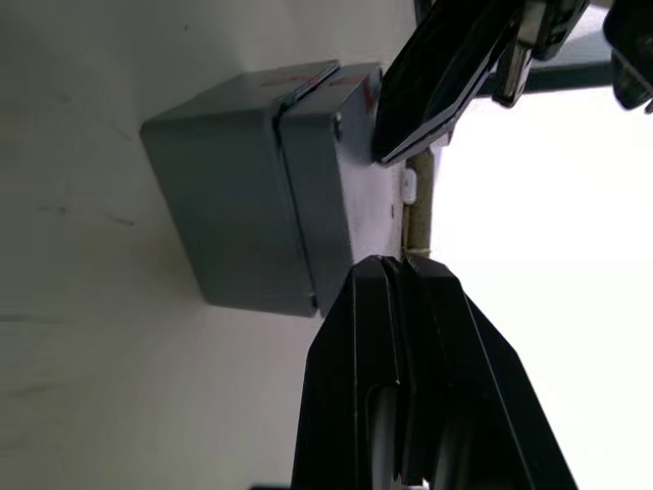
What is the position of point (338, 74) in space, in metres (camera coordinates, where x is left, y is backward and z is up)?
(-0.004, -0.132, 0.056)

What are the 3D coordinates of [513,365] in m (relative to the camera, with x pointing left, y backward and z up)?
(-0.028, -0.060, -0.019)

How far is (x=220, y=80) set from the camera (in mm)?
139

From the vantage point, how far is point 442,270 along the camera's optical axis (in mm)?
79

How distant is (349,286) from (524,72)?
0.141m

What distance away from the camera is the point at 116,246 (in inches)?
3.83

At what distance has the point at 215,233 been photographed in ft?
0.383

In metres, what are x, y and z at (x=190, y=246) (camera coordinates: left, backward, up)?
(0.042, -0.122, -0.001)

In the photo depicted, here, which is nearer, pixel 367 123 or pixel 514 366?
pixel 514 366

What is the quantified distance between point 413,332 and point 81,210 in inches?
2.96

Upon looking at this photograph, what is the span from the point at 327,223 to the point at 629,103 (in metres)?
0.150

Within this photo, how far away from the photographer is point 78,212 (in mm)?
87

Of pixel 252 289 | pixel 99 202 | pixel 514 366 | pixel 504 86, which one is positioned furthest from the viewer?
pixel 504 86

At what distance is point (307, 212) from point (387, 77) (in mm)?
68

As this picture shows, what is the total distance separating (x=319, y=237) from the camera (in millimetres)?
110

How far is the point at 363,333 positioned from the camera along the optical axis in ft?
0.215

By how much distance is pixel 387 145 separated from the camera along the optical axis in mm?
138

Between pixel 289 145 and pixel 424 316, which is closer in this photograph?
pixel 424 316

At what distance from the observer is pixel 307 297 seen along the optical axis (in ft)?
0.394

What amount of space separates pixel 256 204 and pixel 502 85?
5.22 inches

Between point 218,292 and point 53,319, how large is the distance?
0.053m

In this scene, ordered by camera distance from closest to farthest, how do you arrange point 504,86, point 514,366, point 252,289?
point 514,366
point 252,289
point 504,86
